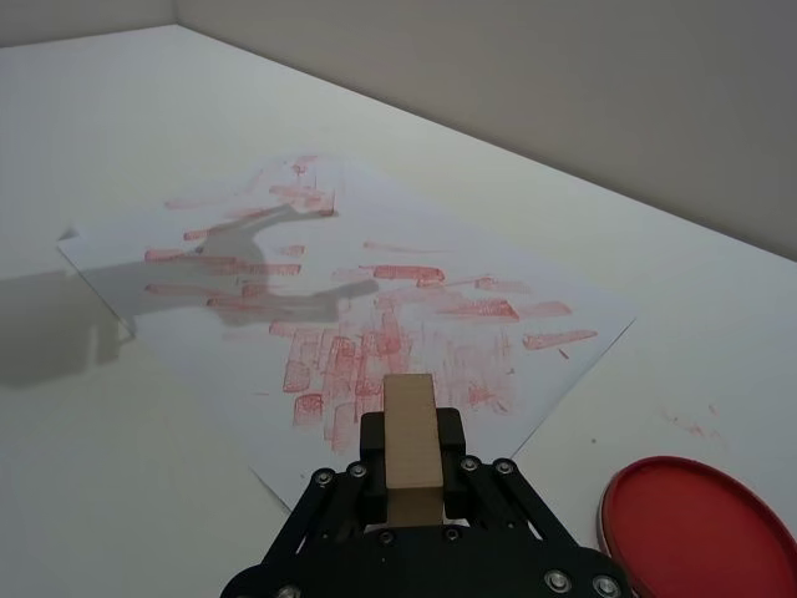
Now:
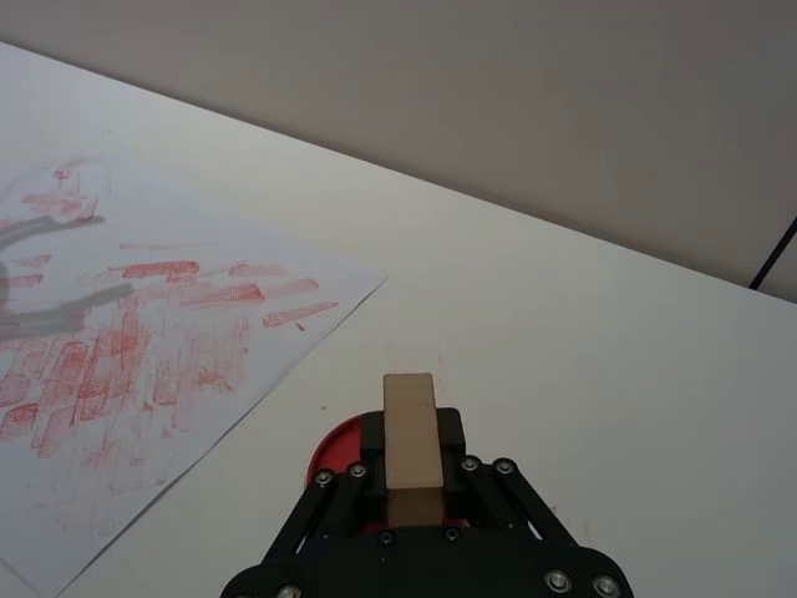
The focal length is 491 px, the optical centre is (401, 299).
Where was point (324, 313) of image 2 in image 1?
[583, 342]
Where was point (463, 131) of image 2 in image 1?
[722, 160]
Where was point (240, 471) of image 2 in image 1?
hidden
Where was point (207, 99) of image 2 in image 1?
[419, 105]
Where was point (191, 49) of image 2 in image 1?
[414, 56]
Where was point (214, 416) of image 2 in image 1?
[494, 438]
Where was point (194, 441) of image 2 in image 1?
hidden
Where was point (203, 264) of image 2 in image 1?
[448, 273]
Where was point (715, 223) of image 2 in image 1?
out of view
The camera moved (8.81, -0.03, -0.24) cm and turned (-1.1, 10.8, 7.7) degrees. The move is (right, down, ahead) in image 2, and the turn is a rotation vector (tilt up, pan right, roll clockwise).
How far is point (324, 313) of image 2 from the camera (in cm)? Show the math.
Match in image 1: (583, 342)
Lens distortion: small
With the camera's turn undone = (583, 342) rotated by (1.1, -10.8, -7.7) degrees = (487, 313)
Shift in x = 487 − 324 = 163 px
Pixels from centre = 487 − 401 = 86 px
Depth = (focal length × move right − pixels from centre × move ahead) / shift = (491 × 8.81 − 86 × (-0.24)) / 163 = (4325.71 − (-20.64)) / 163 = 4346.35 / 163 = 26.7 cm
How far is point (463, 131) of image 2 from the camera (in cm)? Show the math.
Match in image 1: (722, 160)
Lens distortion: small
With the camera's turn undone = (722, 160) rotated by (1.1, -10.8, -7.7) degrees = (585, 131)
Shift in x = 585 − 463 = 122 px
Pixels from centre = 585 − 401 = 184 px
Depth = (focal length × move right − pixels from centre × move ahead) / shift = (491 × 8.81 − 184 × (-0.24)) / 122 = (4325.71 − (-44.16)) / 122 = 4369.87 / 122 = 35.8 cm
